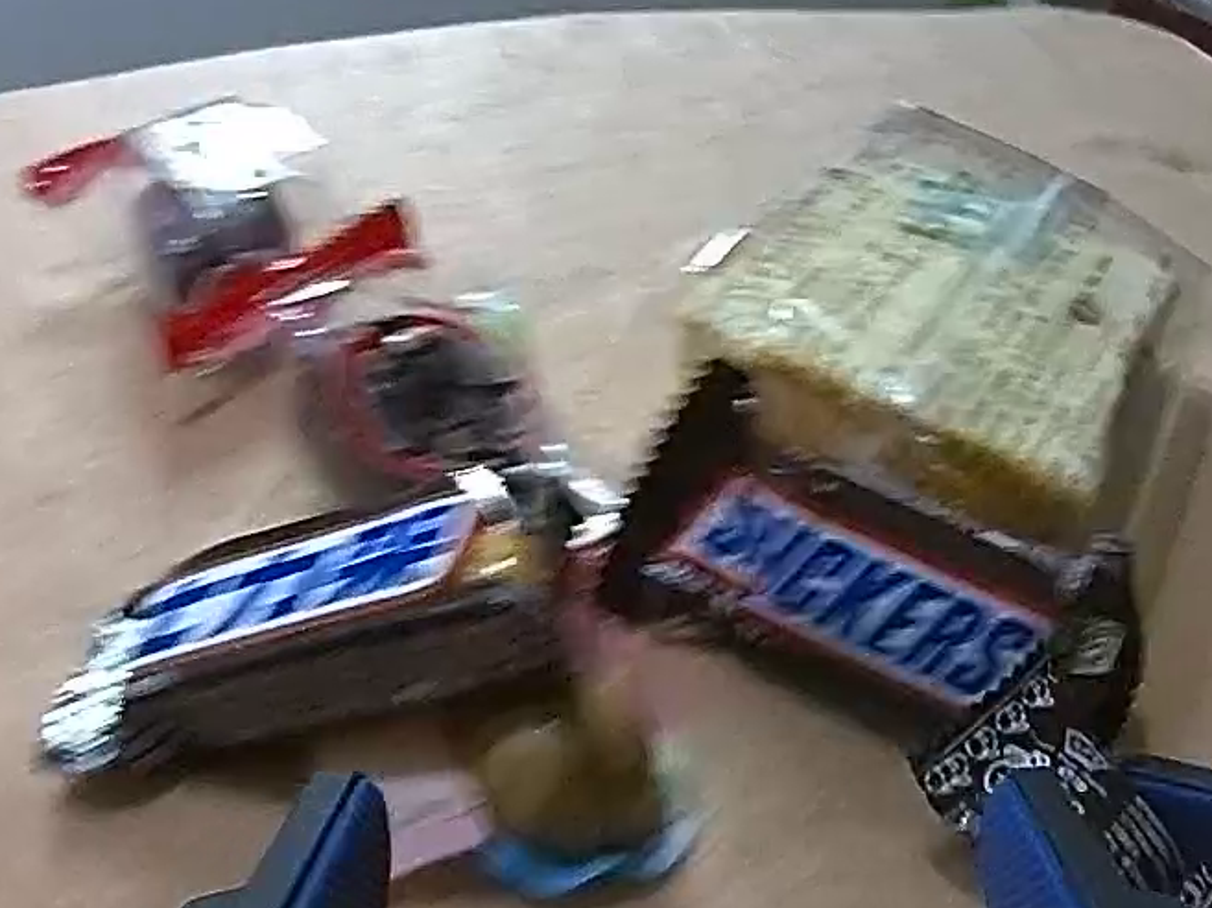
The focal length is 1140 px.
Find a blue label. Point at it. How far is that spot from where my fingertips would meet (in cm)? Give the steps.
Where the fingertips would meet: pixel (684, 796), depth ≈ 13.1 cm
Blue label: pixel (816, 576), depth ≈ 16.2 cm
Ahead = object depth − fingertip depth = 16.2 − 13.1 = 3.1 cm
Right of the fingertips ≈ 1.9 cm
Down from the fingertips ≈ -2.4 cm
Distance = √(ahead² + right² + down²) = √(3.1² + 1.9² + (-2.4)²) = 4.4 cm
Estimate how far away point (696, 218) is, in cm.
28.2
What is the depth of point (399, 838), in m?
0.137
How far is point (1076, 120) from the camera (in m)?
0.384
